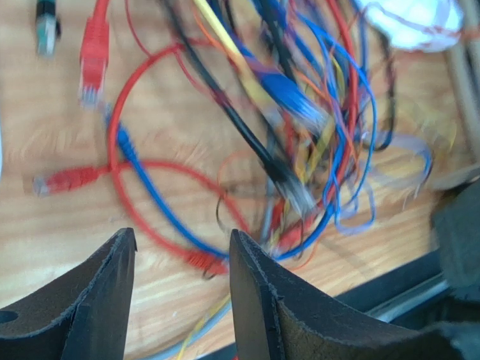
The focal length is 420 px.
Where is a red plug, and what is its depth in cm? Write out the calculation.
Pixel: (94, 55)
Opposite edges: (93, 105), (95, 19)
Apparent size = sqrt((95 - 93)^2 + (105 - 19)^2) = 86 px
Actual size ≈ 6.6 cm
Depth = focal length * actual size / apparent size = 420 * 6.6 / 86 = 32.2 cm
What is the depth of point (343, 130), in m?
0.429
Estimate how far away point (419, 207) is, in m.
0.503
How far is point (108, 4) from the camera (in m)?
0.317
